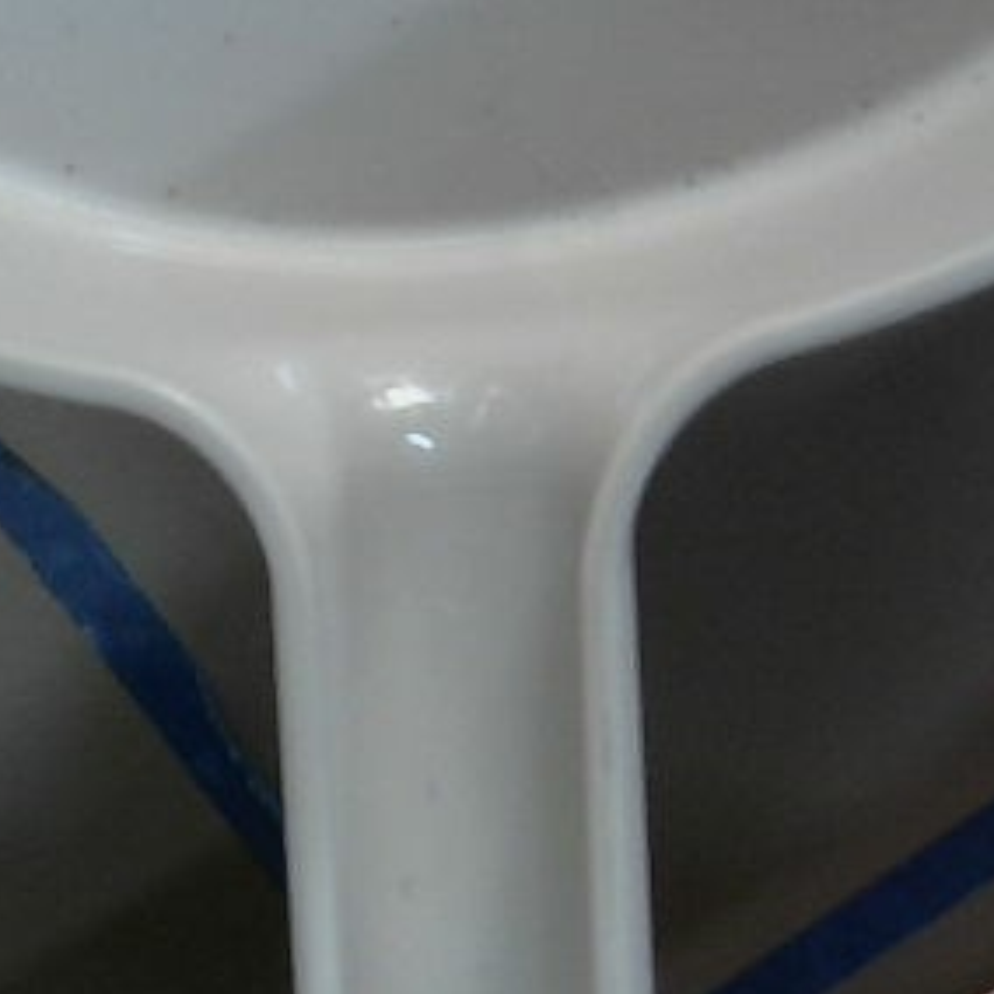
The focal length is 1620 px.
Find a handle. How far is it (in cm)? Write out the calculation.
Pixel: (449, 554)
Edges: (292, 894), (642, 879)
Size in pixels = sqrt((642 - 292)^2 + (894 - 879)^2) = 350 px
Real size: about 3.0 cm
Distance = focal length * real size / size in pixels = 1620 * 3.0 / 350 = 13.9 cm
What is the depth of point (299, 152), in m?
0.183
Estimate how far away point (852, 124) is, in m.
0.176
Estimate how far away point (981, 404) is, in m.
0.208
